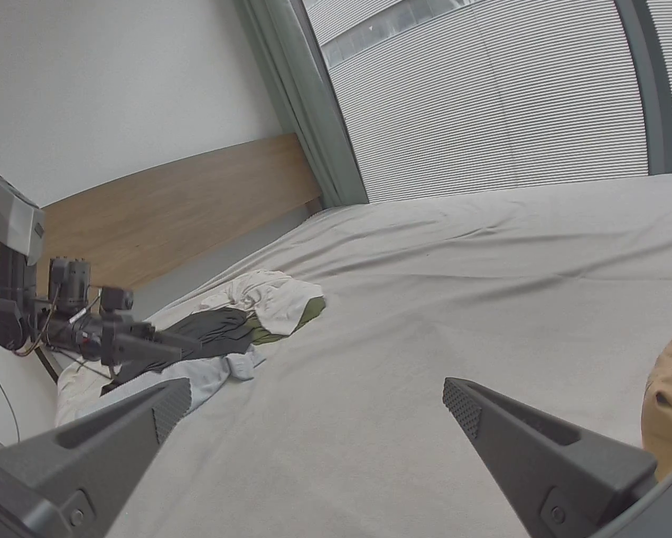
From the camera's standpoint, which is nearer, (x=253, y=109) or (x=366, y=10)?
(x=366, y=10)

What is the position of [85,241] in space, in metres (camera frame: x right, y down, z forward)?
(-0.830, -0.074, 0.689)

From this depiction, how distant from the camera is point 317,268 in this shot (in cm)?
78.2

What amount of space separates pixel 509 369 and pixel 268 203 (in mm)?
1178

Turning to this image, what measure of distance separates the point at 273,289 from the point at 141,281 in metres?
0.575

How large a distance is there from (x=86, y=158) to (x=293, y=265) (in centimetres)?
87.4

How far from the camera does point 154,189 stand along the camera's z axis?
867 mm

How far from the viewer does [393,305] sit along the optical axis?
512 mm

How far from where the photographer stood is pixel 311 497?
0.791ft

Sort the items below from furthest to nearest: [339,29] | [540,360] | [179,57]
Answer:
[339,29]
[179,57]
[540,360]

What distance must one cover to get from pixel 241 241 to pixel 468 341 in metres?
1.035

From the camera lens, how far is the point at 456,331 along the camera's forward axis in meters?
0.399

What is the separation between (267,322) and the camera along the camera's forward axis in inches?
22.32

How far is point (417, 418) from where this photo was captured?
0.295 m

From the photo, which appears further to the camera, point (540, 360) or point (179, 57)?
point (179, 57)

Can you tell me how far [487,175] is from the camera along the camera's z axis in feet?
3.526

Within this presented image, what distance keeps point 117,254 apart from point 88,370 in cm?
40.3

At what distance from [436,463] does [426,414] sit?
0.208ft

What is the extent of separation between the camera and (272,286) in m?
0.648

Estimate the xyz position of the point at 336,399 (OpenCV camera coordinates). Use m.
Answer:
(0.003, 0.179, 0.359)

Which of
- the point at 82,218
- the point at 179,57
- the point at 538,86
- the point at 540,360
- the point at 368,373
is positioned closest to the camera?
the point at 540,360

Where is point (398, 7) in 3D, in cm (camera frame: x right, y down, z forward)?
(30.6, -115.9, 89.7)

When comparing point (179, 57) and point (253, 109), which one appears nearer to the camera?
point (179, 57)
